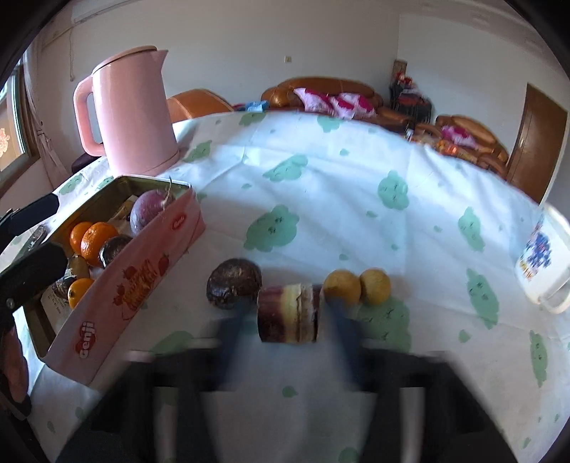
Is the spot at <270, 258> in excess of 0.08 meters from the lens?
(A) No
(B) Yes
B
